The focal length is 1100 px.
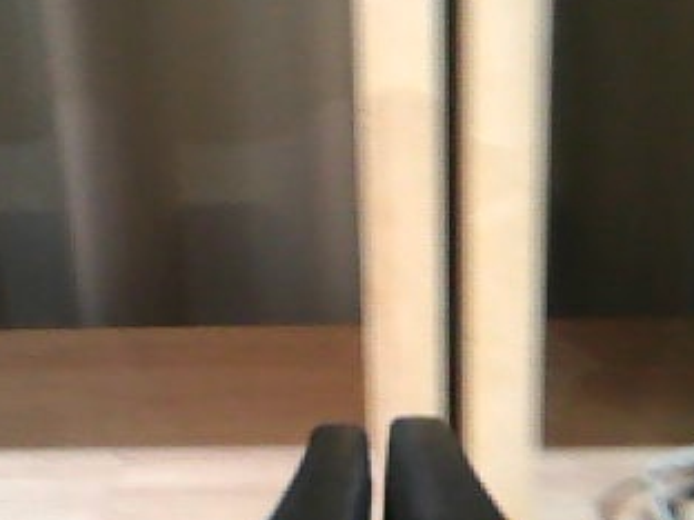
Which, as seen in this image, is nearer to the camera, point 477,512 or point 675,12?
point 477,512

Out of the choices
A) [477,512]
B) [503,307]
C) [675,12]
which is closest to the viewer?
[477,512]

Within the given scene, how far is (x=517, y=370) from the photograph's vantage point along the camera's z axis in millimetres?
279

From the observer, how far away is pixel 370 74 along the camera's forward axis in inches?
10.05

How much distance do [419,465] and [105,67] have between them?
0.555 m

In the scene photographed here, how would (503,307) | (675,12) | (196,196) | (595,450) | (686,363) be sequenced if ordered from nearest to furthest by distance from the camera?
(503,307), (595,450), (686,363), (675,12), (196,196)

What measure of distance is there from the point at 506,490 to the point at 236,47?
15.45 inches

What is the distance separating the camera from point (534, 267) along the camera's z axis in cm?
26.9

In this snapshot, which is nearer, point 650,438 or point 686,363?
point 650,438

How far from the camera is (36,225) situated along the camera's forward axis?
65.7 centimetres

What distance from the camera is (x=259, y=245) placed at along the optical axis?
2.165 feet

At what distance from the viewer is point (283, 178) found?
2.123ft

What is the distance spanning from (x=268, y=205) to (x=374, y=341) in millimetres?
382

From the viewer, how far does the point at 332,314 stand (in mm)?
664

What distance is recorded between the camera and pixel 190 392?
0.538 meters

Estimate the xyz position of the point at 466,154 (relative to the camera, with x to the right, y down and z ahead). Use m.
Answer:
(0.028, -0.025, 0.261)

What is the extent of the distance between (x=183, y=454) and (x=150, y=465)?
0.015 metres

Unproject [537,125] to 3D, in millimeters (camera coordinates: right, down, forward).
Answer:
(45, -31, 256)

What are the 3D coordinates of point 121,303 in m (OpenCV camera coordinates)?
(-0.135, 0.026, 0.666)

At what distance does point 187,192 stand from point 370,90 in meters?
0.407

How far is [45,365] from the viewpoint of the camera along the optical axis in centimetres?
57.3

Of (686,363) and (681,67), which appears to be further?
(681,67)

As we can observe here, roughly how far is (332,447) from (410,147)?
0.156m
